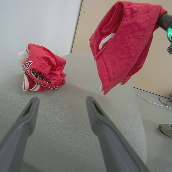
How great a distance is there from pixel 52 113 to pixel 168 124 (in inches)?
38.41

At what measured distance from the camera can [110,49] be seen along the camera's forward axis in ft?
0.901

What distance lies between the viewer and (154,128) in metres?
0.965

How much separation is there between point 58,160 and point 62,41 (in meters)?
1.197

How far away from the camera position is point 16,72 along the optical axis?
716 mm

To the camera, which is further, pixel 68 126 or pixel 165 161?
pixel 165 161

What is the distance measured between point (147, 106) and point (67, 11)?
4.018ft

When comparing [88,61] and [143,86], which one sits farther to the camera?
[143,86]

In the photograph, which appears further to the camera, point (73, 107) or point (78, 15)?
point (78, 15)

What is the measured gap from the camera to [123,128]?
0.345 m

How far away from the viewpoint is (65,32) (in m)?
1.253

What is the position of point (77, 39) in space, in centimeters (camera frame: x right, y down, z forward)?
(-10.3, -55.8, 143.2)

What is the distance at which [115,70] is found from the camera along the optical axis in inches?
10.80

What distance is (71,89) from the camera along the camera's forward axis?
16.29 inches

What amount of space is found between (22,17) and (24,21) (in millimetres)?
26

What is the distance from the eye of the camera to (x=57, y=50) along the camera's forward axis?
3.963 feet

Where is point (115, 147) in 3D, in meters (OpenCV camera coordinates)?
(0.015, 0.033, 0.065)

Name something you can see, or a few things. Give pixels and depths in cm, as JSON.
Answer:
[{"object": "floor", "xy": [167, 155], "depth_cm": 76.1}]
